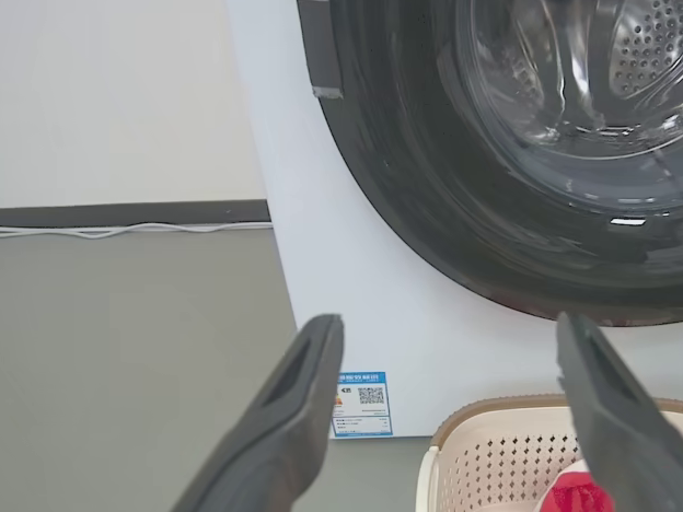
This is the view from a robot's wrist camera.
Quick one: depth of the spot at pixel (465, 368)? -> 53.9 cm
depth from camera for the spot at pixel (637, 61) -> 38.4 cm
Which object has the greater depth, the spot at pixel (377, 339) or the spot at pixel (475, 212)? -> the spot at pixel (377, 339)
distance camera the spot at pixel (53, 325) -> 94.9 cm
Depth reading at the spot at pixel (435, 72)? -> 37.9 cm
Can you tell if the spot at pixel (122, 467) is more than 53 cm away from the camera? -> yes
